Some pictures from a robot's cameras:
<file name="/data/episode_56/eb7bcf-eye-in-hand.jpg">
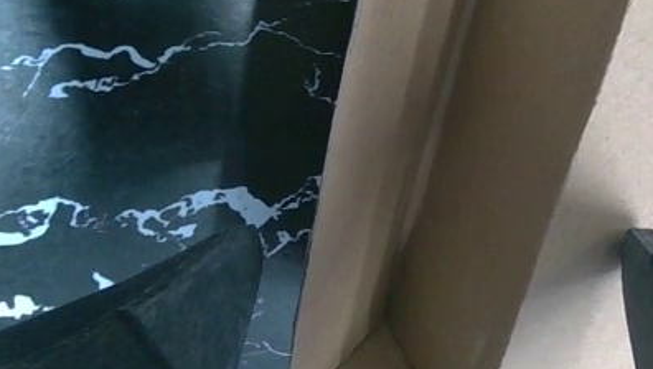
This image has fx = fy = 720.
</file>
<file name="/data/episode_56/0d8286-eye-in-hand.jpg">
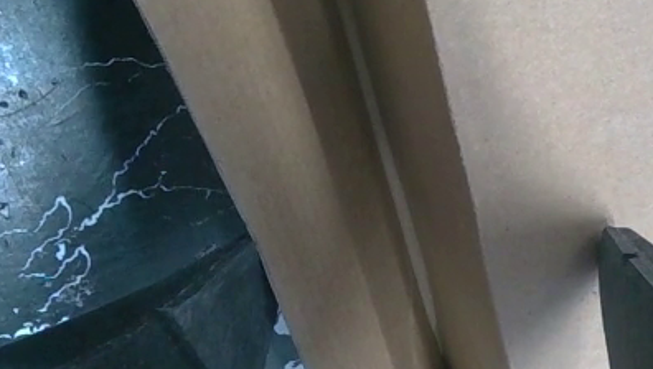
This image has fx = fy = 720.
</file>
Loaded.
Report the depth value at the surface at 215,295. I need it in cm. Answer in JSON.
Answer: {"result_cm": 11.5}
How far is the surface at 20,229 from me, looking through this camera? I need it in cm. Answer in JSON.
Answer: {"result_cm": 17.9}
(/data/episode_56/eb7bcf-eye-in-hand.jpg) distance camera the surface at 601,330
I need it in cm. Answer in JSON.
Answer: {"result_cm": 14.9}
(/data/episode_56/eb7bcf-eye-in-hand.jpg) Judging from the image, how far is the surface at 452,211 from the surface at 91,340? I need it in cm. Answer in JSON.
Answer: {"result_cm": 9.4}
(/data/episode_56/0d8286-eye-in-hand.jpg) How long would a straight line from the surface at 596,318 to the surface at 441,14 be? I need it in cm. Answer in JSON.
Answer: {"result_cm": 7.8}
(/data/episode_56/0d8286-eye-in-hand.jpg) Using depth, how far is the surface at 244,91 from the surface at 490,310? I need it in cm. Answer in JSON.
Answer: {"result_cm": 6.5}
